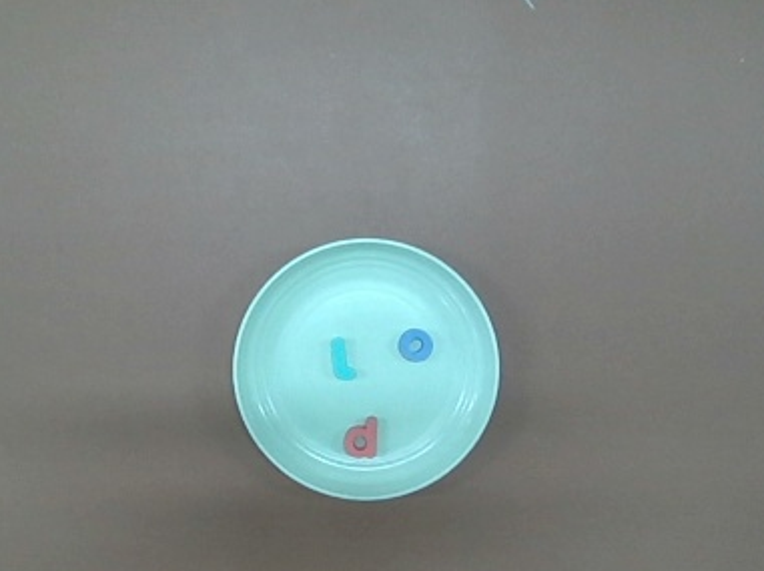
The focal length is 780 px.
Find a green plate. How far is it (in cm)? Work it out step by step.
Position in the image: (363, 357)
Edges: (233, 369), (498, 369)
Size in pixels = 498 - 233 = 265 px
True size ≈ 19.6 cm
Distance = focal length · true size / size in pixels = 780 · 19.6 / 265 = 57.7 cm
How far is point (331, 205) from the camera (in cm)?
58.8
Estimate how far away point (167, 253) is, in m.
0.594
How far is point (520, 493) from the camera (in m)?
0.613
